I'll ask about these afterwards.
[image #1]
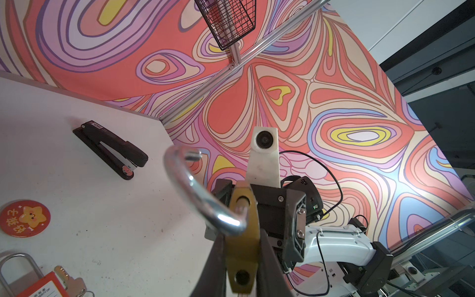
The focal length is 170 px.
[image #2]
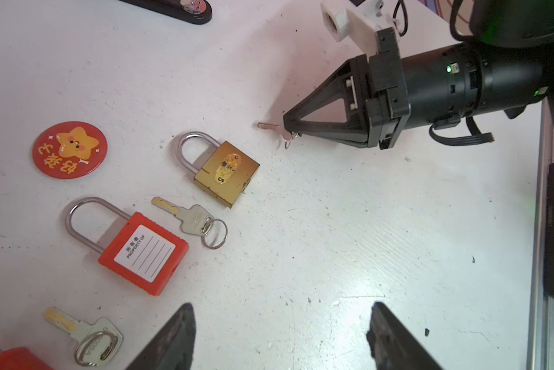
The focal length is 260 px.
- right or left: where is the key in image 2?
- left
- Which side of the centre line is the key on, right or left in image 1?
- left
